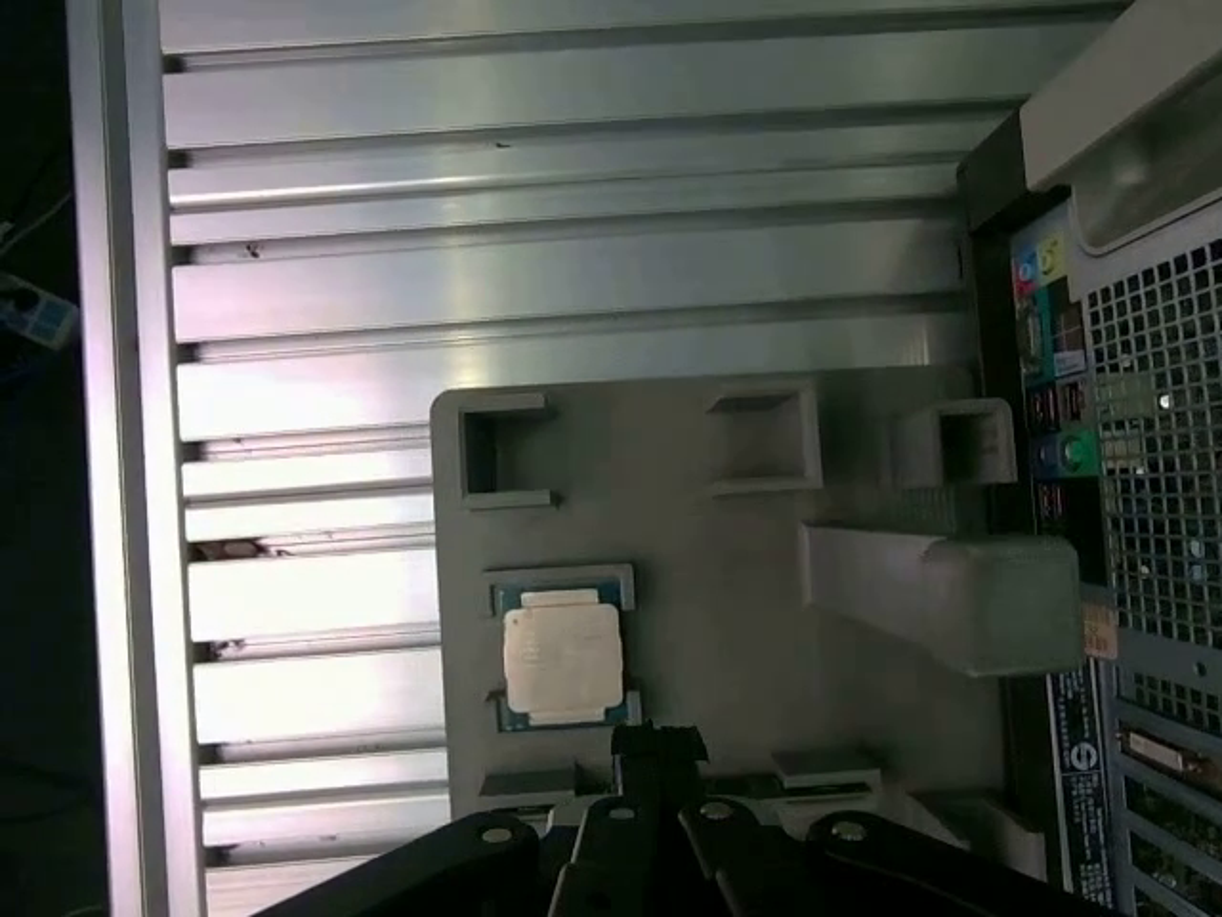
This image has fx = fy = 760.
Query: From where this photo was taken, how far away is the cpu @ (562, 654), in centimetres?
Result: Roughly 27.8 centimetres.
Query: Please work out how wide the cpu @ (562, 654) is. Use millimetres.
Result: About 44 millimetres, judging by the image.
